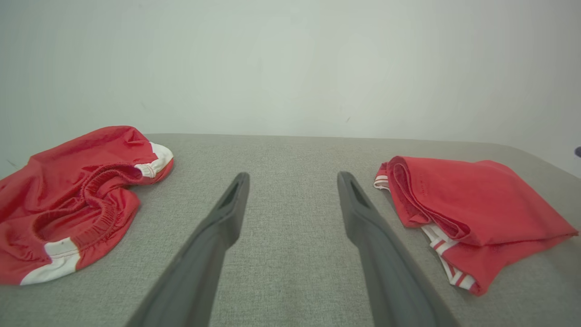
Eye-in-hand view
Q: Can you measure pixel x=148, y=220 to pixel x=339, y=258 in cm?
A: 21.9 centimetres
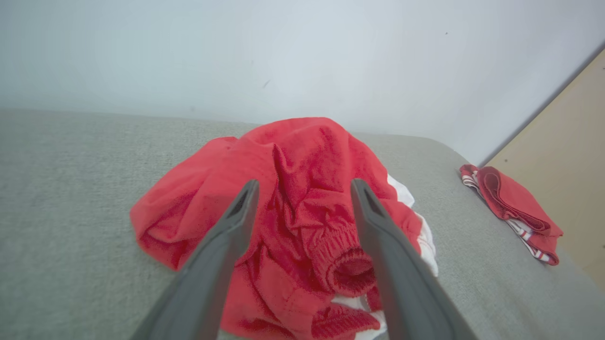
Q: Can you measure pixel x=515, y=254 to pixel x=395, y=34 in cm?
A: 44.8 centimetres
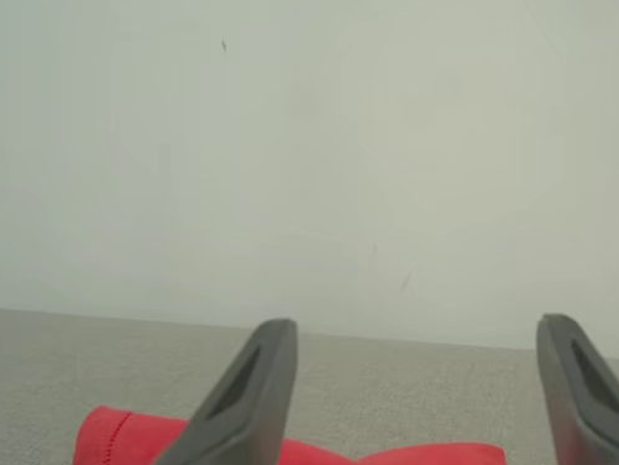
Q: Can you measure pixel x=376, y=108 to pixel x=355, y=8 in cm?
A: 9.4 centimetres
